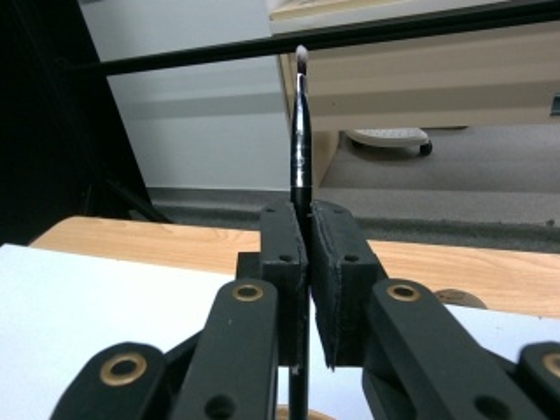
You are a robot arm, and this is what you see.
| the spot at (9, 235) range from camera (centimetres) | 128.2 |
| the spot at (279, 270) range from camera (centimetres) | 7.9 |
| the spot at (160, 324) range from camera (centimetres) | 33.4 |
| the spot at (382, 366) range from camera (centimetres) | 7.1 |
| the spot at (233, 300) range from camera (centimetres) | 6.9 |
